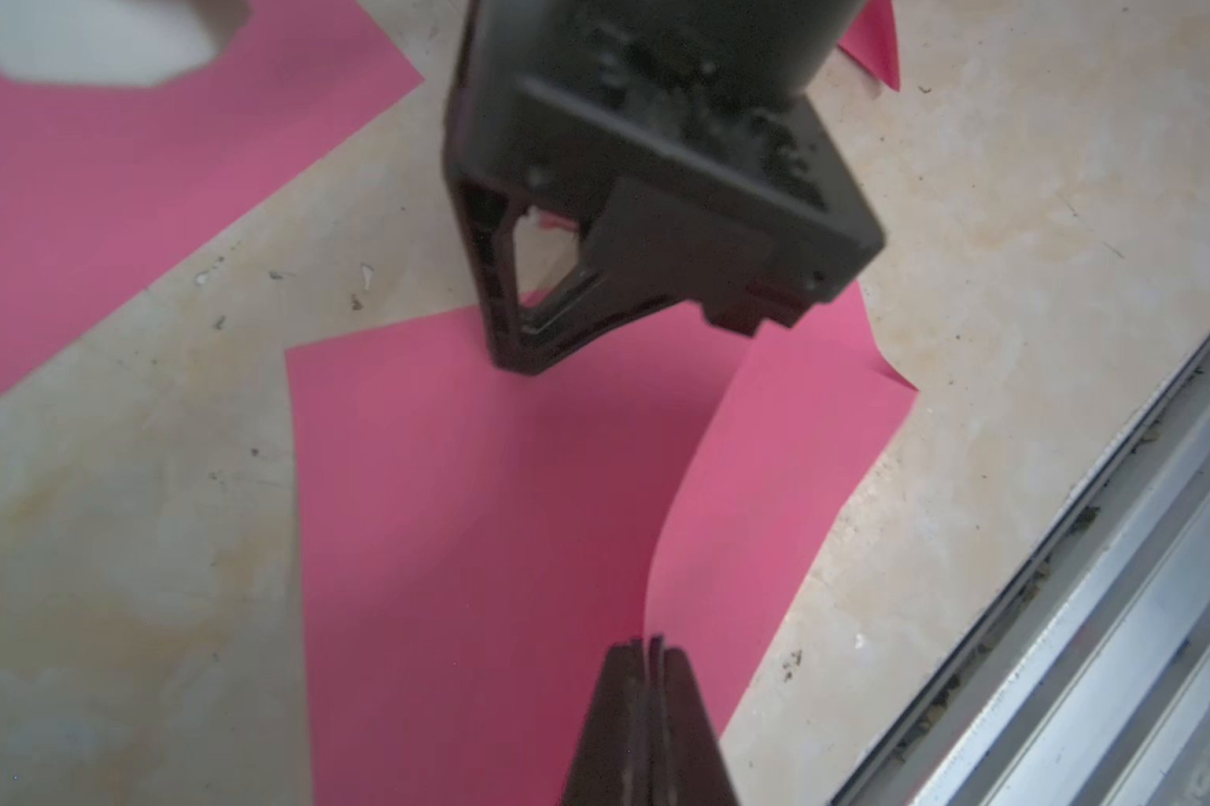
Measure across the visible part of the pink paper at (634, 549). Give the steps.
True size ≈ 15.3 cm
Edges: (302, 569), (823, 538)
Size in pixels = √((823 - 302)² + (569 - 538)²) = 522 px
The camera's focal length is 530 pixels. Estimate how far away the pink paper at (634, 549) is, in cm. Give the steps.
Distance = focal length × true size / size in pixels = 530 × 15.3 / 522 = 15.5 cm
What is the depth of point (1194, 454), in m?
0.19
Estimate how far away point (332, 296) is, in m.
0.16
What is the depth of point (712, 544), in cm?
15.4
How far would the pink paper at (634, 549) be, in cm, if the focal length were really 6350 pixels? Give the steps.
Distance = focal length × true size / size in pixels = 6350 × 15.3 / 522 = 186.1 cm
